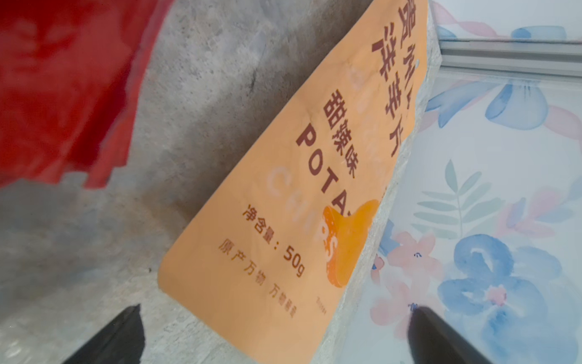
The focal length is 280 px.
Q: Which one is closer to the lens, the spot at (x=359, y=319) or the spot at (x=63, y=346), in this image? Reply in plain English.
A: I'd say the spot at (x=63, y=346).
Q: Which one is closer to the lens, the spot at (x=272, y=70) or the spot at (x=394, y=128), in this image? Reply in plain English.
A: I'd say the spot at (x=272, y=70).
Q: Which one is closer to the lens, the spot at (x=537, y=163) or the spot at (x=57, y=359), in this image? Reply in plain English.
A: I'd say the spot at (x=57, y=359).
